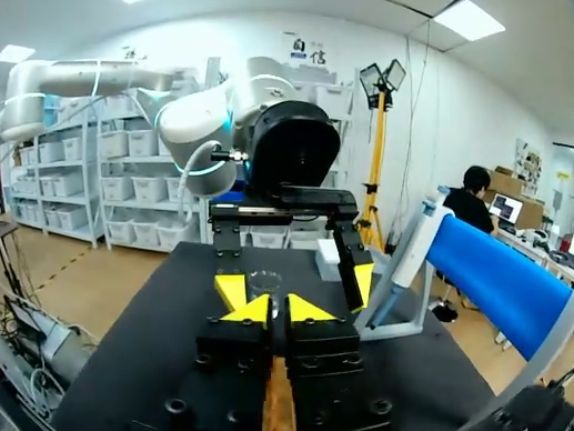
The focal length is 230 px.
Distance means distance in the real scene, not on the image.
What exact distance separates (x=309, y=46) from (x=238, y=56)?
2.433 feet

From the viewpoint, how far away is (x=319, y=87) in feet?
5.420

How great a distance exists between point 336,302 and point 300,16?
268.6cm

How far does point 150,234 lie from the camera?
6.203 feet

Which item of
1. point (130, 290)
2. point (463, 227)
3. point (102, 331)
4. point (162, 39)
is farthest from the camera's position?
point (162, 39)

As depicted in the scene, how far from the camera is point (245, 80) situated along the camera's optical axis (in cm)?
27.5

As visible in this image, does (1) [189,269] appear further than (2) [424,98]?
No

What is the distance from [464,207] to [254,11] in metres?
2.686

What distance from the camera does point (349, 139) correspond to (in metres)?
2.065

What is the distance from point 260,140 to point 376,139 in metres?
1.830

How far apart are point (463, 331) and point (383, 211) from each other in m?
1.564

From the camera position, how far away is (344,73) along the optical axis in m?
2.058

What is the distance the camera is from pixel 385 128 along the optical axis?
2.223m

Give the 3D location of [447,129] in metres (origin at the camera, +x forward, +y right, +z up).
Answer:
(2.246, 1.993, 1.044)

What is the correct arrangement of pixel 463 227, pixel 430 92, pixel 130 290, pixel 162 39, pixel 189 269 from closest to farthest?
pixel 463 227 < pixel 189 269 < pixel 130 290 < pixel 162 39 < pixel 430 92

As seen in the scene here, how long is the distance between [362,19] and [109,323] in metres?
3.548

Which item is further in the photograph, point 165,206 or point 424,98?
point 424,98

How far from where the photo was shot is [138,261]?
185.8 cm

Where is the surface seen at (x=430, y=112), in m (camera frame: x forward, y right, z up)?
(2.187, 1.693, 1.193)

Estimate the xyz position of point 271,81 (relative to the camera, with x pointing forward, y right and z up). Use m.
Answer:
(0.267, -0.019, 0.173)

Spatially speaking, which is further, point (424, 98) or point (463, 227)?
point (424, 98)

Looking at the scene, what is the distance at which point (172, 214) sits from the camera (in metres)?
2.156

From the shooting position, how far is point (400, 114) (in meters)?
2.186
